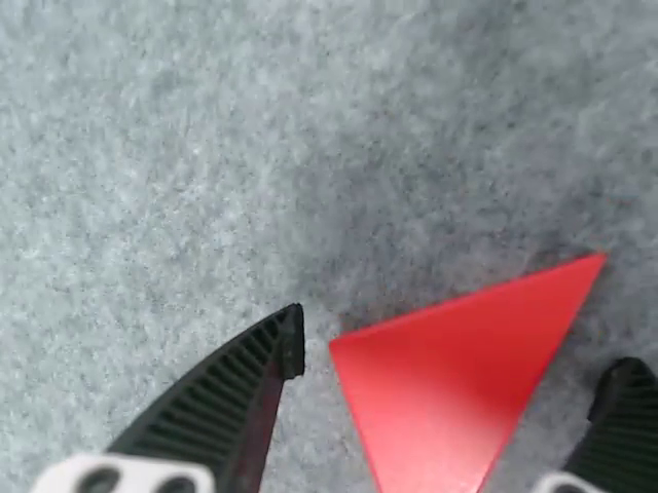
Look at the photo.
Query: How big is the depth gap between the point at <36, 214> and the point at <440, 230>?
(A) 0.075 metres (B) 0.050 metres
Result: B
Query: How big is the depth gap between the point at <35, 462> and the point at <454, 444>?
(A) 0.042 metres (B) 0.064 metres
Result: B
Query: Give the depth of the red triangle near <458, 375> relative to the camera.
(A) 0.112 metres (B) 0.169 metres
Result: A
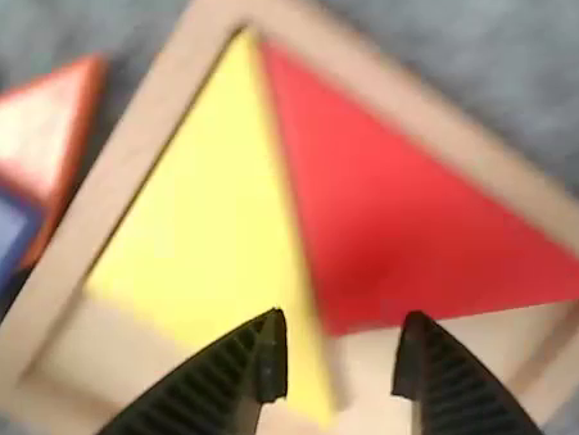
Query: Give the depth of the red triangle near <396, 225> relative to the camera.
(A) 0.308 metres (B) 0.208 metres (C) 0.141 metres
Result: C
